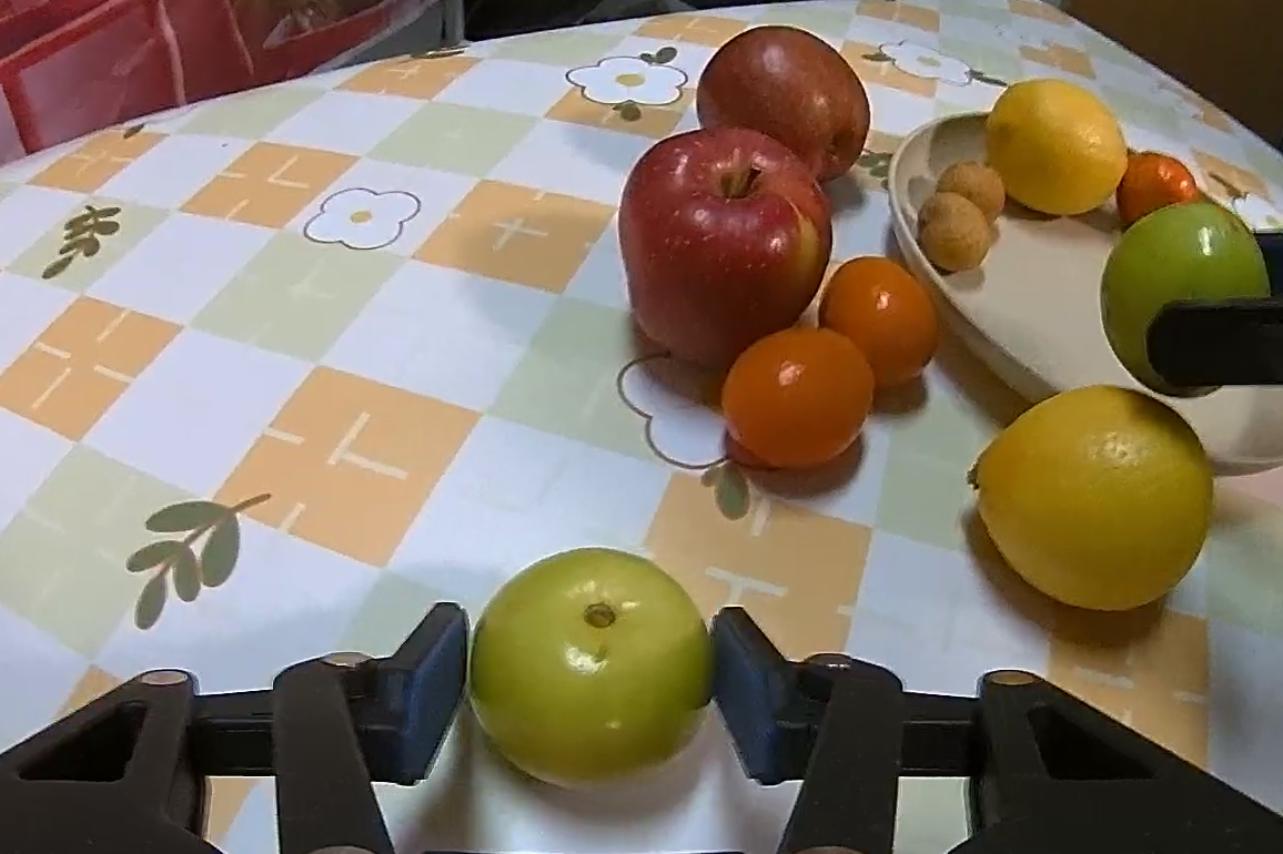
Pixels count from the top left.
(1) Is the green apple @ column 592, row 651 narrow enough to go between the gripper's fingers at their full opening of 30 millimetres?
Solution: no
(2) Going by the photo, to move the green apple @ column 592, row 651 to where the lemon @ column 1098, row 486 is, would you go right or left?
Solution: right
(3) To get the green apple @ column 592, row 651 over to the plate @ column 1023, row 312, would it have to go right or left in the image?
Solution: right
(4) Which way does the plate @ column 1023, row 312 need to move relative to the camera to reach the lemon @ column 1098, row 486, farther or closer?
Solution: closer
